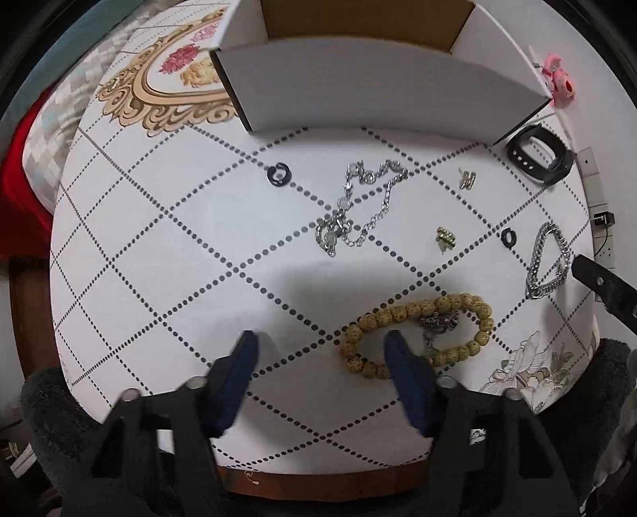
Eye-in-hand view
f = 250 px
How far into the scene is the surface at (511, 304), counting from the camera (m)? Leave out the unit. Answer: 0.130
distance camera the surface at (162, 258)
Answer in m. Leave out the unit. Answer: 0.131
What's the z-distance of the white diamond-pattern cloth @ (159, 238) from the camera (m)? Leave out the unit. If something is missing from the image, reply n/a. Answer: 0.131
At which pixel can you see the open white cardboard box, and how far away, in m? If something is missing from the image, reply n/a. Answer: (370, 92), 0.099 metres
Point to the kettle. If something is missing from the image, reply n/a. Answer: n/a
